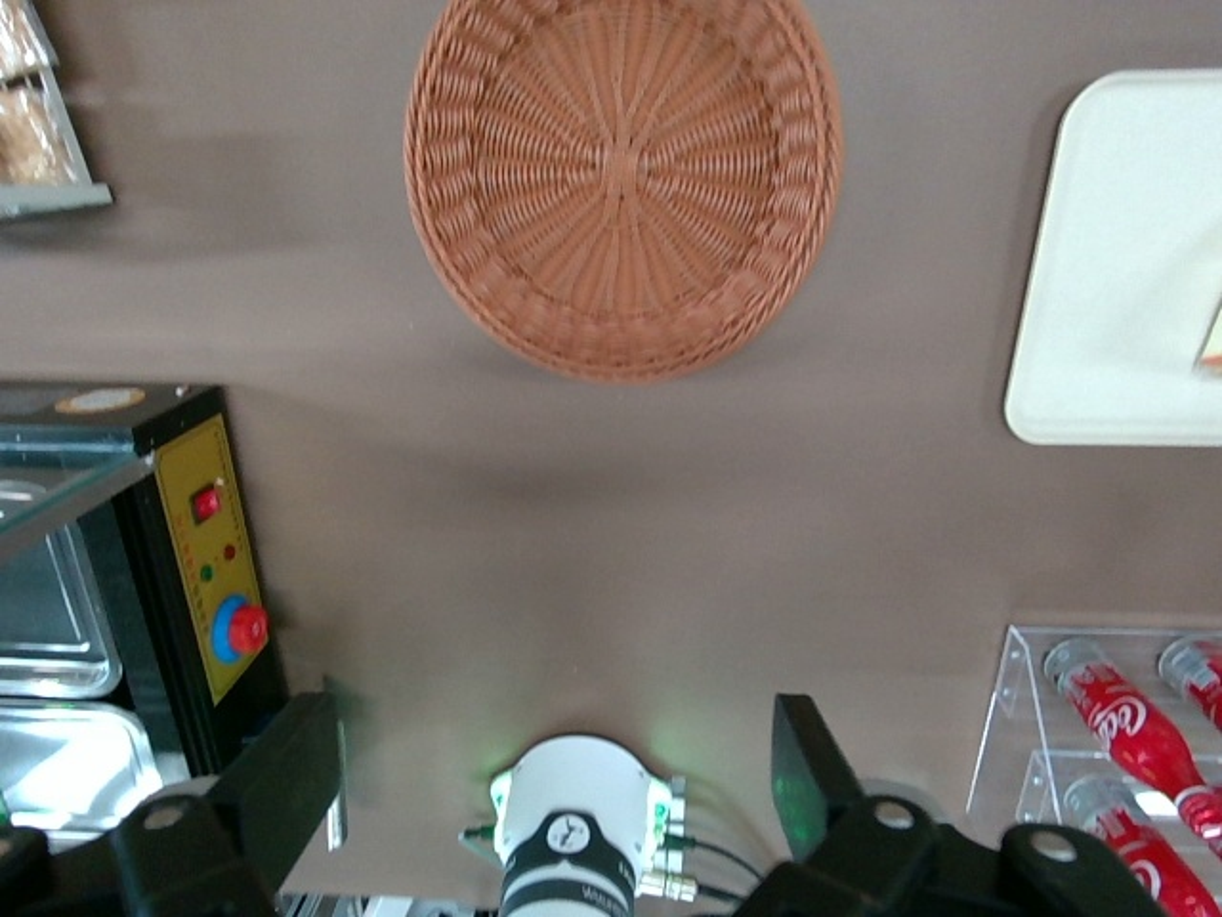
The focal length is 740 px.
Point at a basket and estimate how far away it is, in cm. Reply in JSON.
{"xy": [621, 172], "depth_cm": 54.1}
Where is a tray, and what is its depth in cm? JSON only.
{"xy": [1117, 287], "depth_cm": 55.5}
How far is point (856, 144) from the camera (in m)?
0.530
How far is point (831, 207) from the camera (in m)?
0.495
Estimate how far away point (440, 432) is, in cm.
63.7
